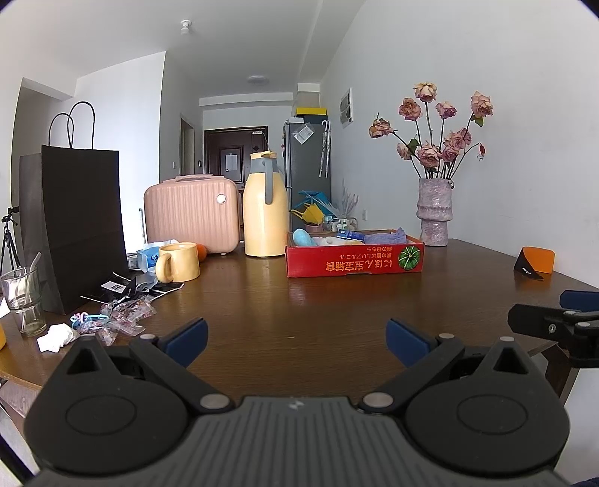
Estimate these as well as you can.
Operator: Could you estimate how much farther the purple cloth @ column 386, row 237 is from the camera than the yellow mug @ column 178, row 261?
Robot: 12.8 centimeters
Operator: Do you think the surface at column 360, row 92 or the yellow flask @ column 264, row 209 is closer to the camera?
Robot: the yellow flask @ column 264, row 209
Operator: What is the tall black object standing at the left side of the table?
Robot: A paper bag with handles
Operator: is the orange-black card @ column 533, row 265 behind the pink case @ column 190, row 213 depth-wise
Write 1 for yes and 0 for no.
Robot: 0
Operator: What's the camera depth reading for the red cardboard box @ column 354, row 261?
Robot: 60.0 centimeters
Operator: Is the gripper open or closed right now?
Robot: Open
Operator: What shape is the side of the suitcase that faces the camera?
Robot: A rounded rectangle
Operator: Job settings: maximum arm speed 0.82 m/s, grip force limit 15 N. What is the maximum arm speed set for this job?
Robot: 0.82 m/s
